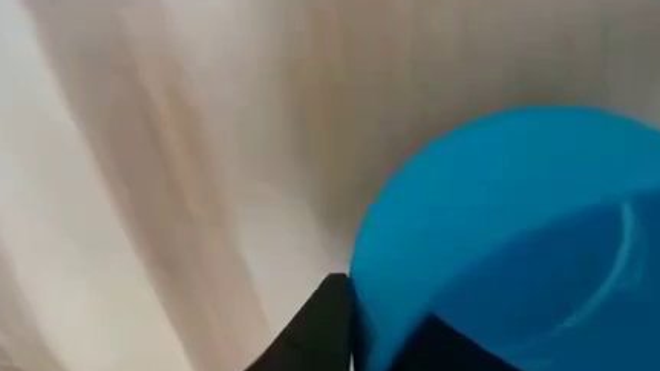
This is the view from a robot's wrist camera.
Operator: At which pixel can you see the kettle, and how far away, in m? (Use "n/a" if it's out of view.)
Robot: n/a
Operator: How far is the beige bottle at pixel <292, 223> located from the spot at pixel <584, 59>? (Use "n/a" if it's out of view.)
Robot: n/a
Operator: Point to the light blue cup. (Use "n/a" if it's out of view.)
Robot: <582, 302>
